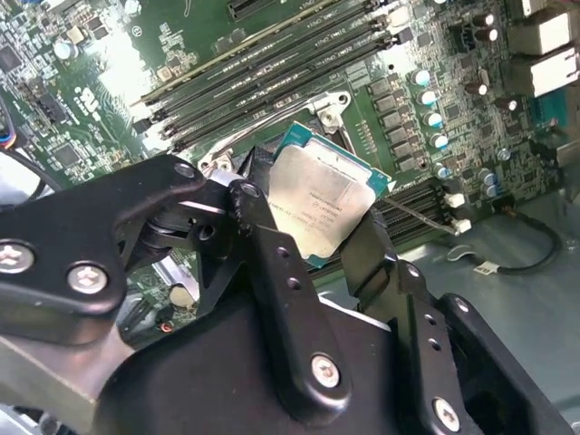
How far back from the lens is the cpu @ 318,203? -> 14.7 cm
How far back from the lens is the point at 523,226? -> 23.2 cm
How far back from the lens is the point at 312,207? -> 14.8 cm
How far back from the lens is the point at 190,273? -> 26.8 cm
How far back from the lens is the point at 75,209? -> 7.3 cm
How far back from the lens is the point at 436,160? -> 23.5 cm
